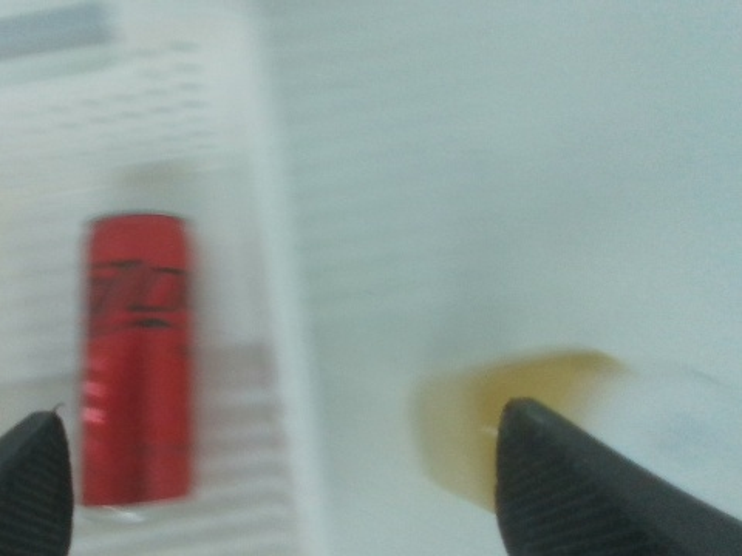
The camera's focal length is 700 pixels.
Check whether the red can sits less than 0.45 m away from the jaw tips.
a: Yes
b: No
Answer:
a: Yes
